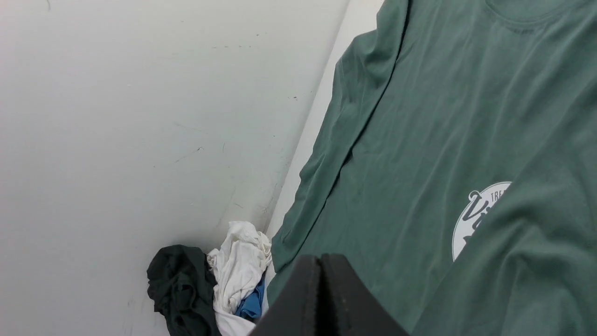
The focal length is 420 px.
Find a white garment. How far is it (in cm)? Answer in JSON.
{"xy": [239, 262], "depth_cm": 85.6}
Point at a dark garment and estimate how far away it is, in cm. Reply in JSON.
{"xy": [181, 278], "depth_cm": 87.1}
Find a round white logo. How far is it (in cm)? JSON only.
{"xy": [483, 199], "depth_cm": 29.3}
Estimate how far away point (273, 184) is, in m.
0.895
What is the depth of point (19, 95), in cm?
72.3
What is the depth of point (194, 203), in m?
0.892
